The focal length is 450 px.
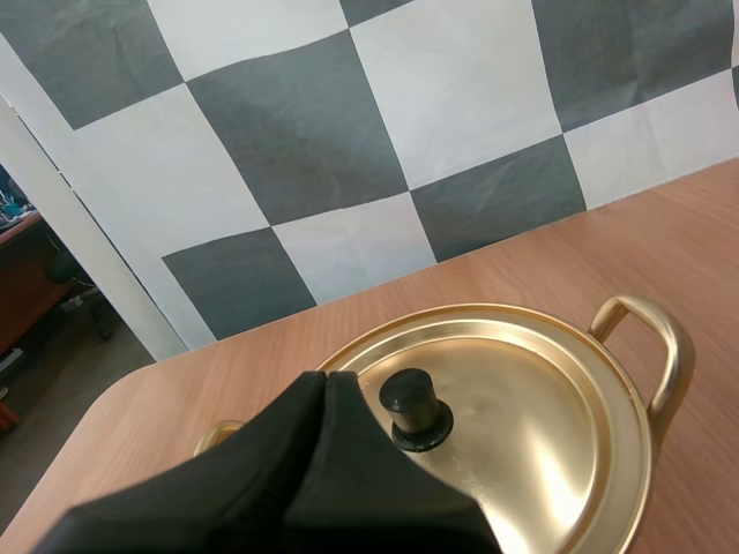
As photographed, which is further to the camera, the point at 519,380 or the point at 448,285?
the point at 448,285

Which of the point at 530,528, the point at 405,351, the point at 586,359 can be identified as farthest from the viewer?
the point at 405,351

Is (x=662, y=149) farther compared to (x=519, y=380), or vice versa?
(x=662, y=149)

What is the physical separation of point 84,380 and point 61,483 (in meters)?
2.304

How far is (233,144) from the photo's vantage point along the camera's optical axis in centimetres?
44.0

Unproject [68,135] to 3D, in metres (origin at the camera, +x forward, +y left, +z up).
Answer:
(0.459, 0.319, 0.145)

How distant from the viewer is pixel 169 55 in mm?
404

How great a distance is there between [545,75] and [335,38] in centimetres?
19.6

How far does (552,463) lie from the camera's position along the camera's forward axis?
6.65 inches

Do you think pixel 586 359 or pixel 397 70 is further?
pixel 397 70

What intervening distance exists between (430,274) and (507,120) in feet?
0.537

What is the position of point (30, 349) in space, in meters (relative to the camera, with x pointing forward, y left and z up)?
(2.955, 2.309, -0.487)

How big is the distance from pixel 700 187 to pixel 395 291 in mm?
293

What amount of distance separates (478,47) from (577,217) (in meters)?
0.185

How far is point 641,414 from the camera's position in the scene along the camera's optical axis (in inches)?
6.45

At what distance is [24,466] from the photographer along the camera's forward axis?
181.9 cm

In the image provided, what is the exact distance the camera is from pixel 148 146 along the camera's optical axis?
17.74 inches

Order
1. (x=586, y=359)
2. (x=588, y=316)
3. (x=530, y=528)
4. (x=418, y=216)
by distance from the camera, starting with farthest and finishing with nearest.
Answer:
(x=418, y=216)
(x=588, y=316)
(x=586, y=359)
(x=530, y=528)

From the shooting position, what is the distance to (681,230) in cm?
36.1

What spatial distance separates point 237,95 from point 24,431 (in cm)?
239.8

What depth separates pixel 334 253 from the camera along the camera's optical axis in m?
0.489

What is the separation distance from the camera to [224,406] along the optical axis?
386mm

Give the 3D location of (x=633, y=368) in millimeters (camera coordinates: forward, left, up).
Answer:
(268, -154, -56)
